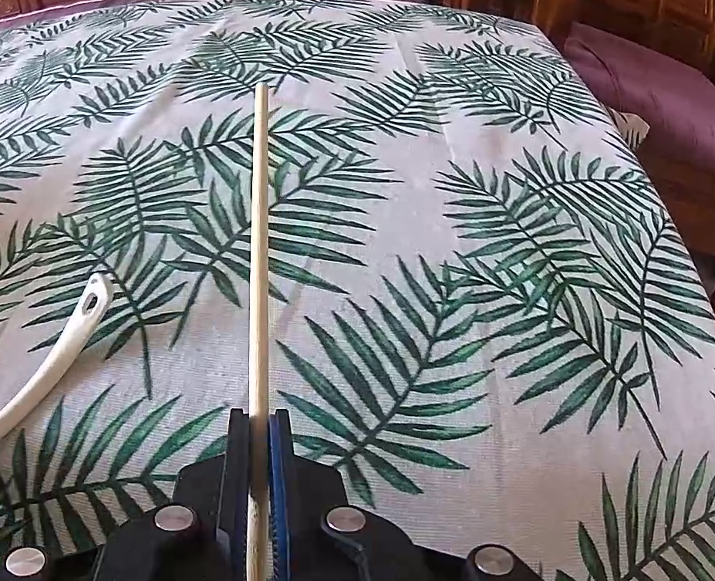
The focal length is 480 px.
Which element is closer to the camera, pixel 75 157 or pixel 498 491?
pixel 498 491

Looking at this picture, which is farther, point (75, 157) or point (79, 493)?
point (75, 157)

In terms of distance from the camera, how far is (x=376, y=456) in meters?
0.150

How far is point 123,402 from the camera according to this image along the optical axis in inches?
5.98

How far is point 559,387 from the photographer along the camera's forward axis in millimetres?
173

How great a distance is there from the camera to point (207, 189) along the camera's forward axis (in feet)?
0.765

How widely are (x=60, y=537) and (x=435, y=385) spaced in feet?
0.462

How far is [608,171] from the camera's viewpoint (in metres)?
0.284

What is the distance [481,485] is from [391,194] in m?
0.149

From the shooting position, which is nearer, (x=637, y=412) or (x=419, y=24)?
(x=637, y=412)

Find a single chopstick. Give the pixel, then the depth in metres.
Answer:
[259,267], 0.151 metres

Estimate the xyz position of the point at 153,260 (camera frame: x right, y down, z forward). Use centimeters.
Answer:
(-9.0, -1.4, 19.8)

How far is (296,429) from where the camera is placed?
154 millimetres

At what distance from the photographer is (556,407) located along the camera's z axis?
16.8 cm

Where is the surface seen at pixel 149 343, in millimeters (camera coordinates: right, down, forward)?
(-80, 21, 170)

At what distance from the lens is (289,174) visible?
0.804 feet

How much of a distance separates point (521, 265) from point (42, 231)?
0.240 metres

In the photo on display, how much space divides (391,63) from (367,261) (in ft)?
0.750
